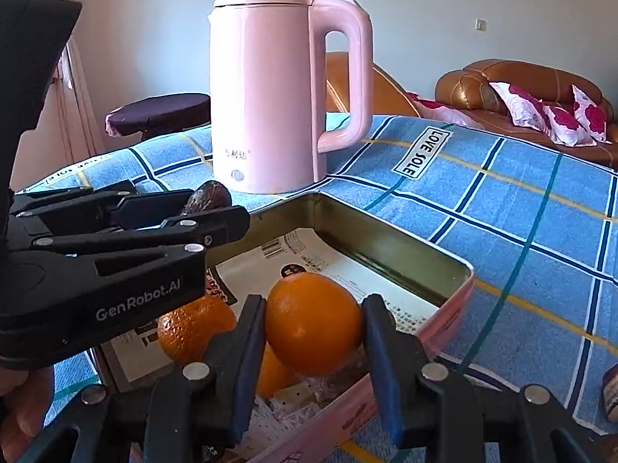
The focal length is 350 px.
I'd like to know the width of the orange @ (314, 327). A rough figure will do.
3 cm
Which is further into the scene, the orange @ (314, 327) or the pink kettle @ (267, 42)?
the pink kettle
